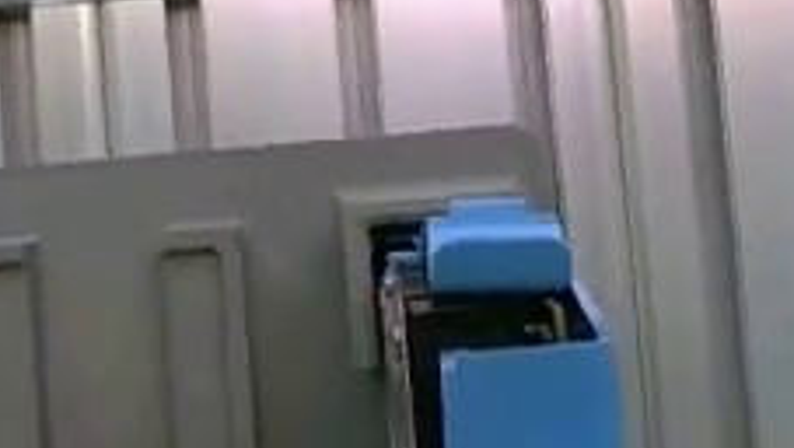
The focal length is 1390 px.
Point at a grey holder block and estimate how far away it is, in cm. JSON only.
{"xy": [197, 267], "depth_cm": 30.3}
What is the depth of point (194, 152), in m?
0.312
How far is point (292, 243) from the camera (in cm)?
30.9
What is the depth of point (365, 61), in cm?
32.4
